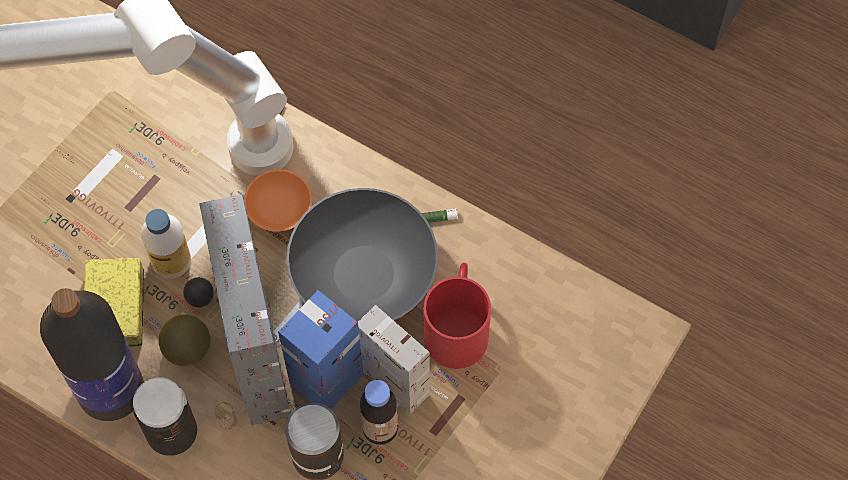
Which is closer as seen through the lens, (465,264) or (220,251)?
(220,251)

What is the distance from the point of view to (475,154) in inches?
132.13

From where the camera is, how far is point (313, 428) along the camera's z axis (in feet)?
6.959

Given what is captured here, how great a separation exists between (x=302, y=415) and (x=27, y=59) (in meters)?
0.534

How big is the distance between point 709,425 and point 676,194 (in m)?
0.458

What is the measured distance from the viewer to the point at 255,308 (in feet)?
6.626

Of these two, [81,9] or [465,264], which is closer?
[465,264]

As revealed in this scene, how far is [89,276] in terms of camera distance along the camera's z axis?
2.293 meters

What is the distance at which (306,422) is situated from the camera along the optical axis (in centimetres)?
212.4

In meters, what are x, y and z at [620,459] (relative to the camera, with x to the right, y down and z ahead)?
(0.349, 0.390, 3.114)

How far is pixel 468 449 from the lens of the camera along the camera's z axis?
7.338ft

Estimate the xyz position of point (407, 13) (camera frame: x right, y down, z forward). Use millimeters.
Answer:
(-33, -450, 3481)

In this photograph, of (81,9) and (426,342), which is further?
(81,9)

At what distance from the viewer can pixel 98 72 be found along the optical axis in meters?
2.457

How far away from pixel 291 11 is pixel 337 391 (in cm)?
142.3

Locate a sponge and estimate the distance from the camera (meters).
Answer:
(120,292), 2.284 meters

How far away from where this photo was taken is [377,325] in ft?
6.987

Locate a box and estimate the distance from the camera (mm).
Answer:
[244,309], 2019 mm

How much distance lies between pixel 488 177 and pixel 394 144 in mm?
193
